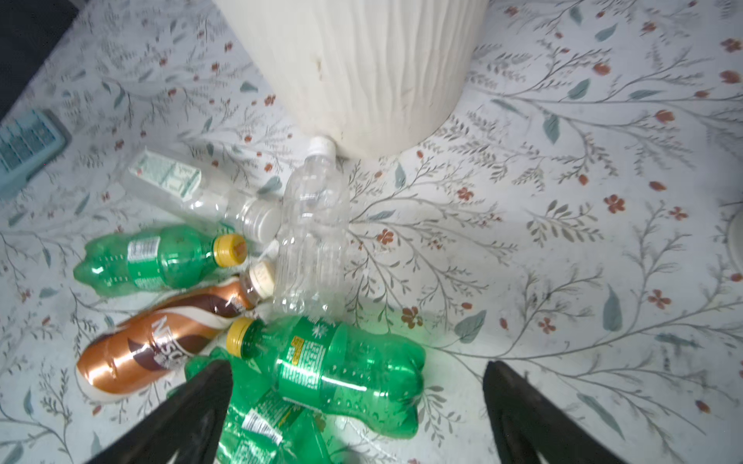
Question: Horizontally in the photo, is the path from the brown bottle seen at (153, 342) to the green bottle seen at (344, 371) to the right or to the left?
Answer: Right.

Question: Is the white cap seen at (321, 144) down or up from the green bottle seen at (344, 371), going by the image?
Answer: Up.

Question: With respect to the brown bottle seen at (153, 342), does the white cap seen at (321, 144) appear down or up in the frame?
Answer: Up.

Question: is the claw on the right of the white cap seen at (321, 144)? Return a boolean.
Answer: True

Question: Camera-relative depth: does the green bottle seen at (344, 371) move closer or farther to get to the white cap seen at (321, 144)?
Answer: Farther.

